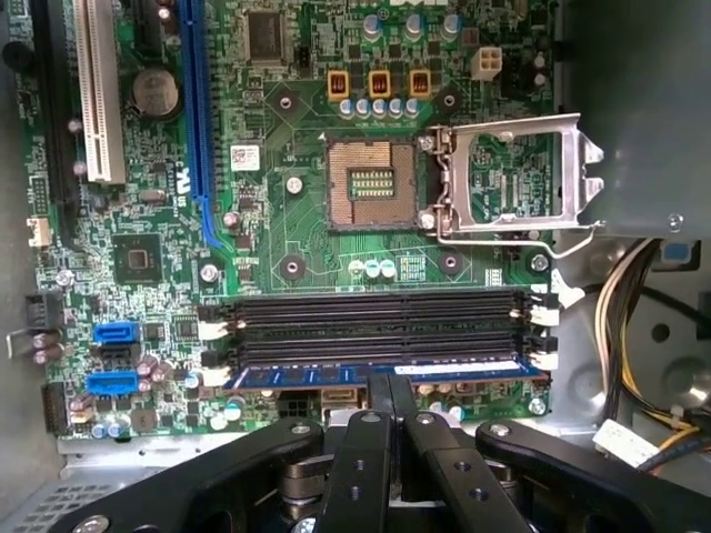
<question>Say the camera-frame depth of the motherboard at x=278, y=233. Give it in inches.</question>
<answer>Approximately 8.1 inches.</answer>
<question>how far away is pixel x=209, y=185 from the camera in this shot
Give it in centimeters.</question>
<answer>Approximately 19.7 centimeters.</answer>
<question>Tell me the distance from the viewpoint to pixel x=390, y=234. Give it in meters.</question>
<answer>Approximately 0.208 meters.</answer>
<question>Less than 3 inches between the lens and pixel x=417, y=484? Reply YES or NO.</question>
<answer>NO.</answer>
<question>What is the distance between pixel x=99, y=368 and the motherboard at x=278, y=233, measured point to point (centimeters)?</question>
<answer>Approximately 10.8 centimeters.</answer>
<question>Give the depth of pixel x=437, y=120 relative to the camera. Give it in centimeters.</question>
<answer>Approximately 20.2 centimeters.</answer>
